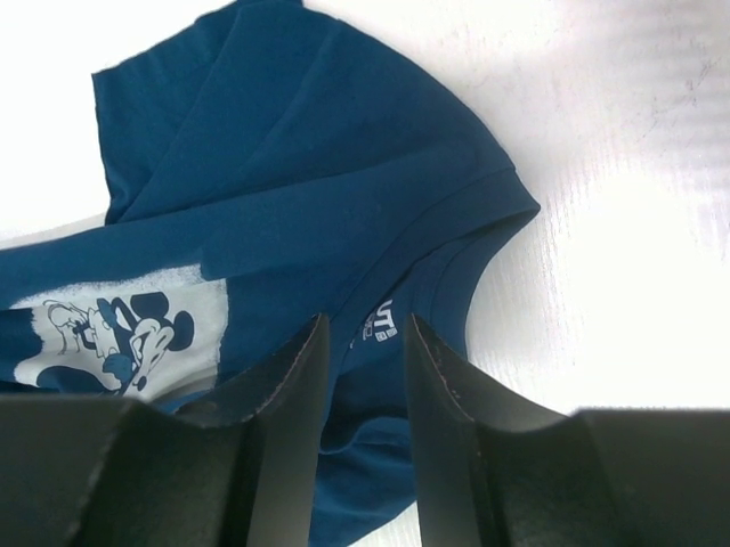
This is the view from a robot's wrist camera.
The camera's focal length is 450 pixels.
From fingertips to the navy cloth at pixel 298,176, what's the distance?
roughly 13.3 cm
